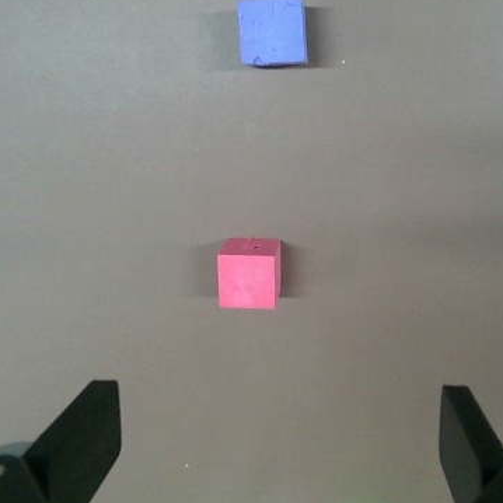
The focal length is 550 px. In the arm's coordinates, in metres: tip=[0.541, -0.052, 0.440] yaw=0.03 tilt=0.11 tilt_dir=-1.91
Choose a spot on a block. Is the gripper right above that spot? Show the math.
Block: pixel (272, 23)
Where the gripper would land: (321, 191)
Offset right in the picture ≈ -0.040 m
Offset up in the picture ≈ 0.171 m
Picture right, in the arm's axes = (cos(yaw), sin(yaw)) = (cos(0.03), sin(0.03)) = (1.000, 0.030)
Picture up, in the arm's axes = (-sin(yaw), cos(yaw)) = (-0.030, 1.000)
Move = offset right · picture right + offset up · picture up = -0.040 · (1.000, 0.030) + 0.171 · (-0.030, 1.000) = (-0.045, 0.170) m
Goal = tip + move = (0.541, -0.052) + (-0.045, 0.170) = (0.496, 0.118) m
Length of the move = √((-0.045)² + 0.170²) = 0.176 m
Lined up (within 0.02 m)? 0.176 ≥ 0.02, so no
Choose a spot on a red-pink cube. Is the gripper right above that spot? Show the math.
Red-pink cube: pixel (247, 259)
Where the gripper would land: (321, 191)
Offset right in the picture ≈ -0.077 m
Offset up in the picture ≈ -0.062 m
Picture right, in the arm's axes = (cos(yaw), sin(yaw)) = (cos(0.03), sin(0.03)) = (1.000, 0.030)
Picture up, in the arm's axes = (-sin(yaw), cos(yaw)) = (-0.030, 1.000)
Move = offset right · picture right + offset up · picture up = -0.077 · (1.000, 0.030) + (-0.062) · (-0.030, 1.000) = (-0.075, -0.064) m
Goal = tip + move = (0.541, -0.052) + (-0.075, -0.064) = (0.466, -0.116) m
Length of the move = √((-0.075)² + (-0.064)²) = 0.099 m
Lined up (within 0.02 m)? 0.099 ≥ 0.02, so no
